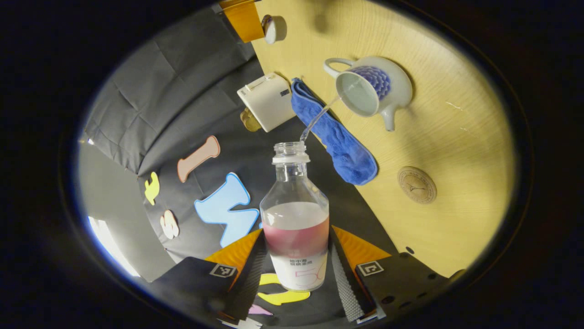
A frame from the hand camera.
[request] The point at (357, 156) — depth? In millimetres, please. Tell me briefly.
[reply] The point at (357, 156) sits 357 millimetres from the camera.
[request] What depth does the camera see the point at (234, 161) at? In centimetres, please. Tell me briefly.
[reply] In this image, the depth of the point at (234, 161) is roughly 63.1 centimetres.
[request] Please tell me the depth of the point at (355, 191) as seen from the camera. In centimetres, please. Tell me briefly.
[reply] The range from the camera to the point at (355, 191) is 56.8 centimetres.
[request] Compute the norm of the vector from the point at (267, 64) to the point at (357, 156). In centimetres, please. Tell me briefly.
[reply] Measured in 3D, the distance from the point at (267, 64) to the point at (357, 156) is 49.7 centimetres.
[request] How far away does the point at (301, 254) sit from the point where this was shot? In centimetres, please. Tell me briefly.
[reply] The camera sees the point at (301, 254) at a depth of 10.1 centimetres.
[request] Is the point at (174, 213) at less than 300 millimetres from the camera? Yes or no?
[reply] No.
